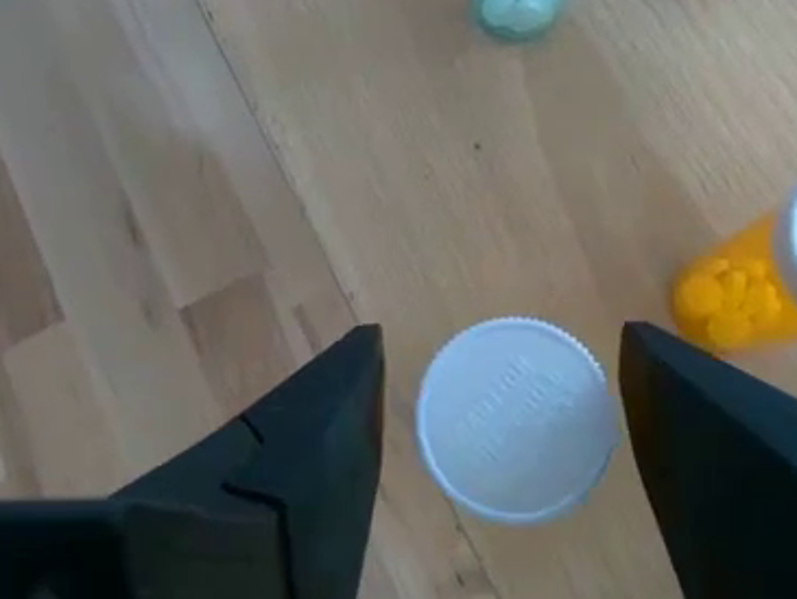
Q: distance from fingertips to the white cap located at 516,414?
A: About 0.8 inches
